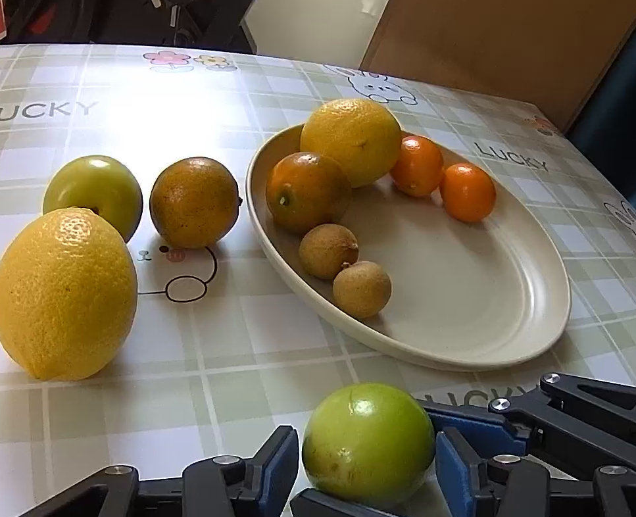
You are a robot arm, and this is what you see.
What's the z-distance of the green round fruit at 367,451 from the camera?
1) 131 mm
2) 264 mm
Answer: 1) 131 mm
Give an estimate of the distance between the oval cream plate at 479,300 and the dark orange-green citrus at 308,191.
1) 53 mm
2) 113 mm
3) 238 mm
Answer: 2) 113 mm
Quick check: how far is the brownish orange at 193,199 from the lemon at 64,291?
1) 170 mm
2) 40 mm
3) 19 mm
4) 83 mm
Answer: 4) 83 mm
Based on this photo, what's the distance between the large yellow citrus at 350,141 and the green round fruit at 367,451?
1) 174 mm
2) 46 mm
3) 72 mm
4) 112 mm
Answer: 1) 174 mm
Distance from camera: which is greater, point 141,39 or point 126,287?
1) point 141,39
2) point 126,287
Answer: 1) point 141,39
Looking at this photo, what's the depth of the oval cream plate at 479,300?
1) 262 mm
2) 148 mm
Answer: 1) 262 mm
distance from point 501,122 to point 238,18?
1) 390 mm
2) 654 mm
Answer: 2) 654 mm
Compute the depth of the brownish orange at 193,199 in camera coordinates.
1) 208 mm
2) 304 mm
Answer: 1) 208 mm
